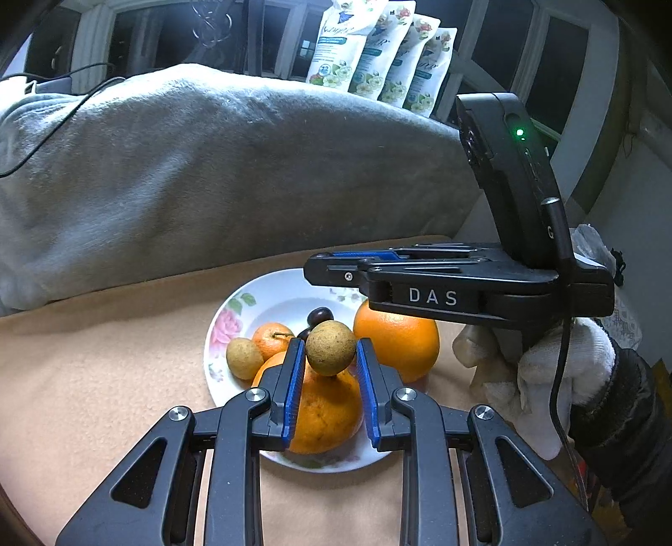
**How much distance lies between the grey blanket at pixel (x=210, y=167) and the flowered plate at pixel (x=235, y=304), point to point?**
11.1 cm

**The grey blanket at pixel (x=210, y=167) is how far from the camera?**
16.4 cm

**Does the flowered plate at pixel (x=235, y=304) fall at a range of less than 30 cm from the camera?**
yes

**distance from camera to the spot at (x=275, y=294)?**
22.8 cm

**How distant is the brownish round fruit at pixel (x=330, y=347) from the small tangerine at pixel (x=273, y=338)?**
8.2 cm

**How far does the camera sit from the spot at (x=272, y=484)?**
13.1 cm

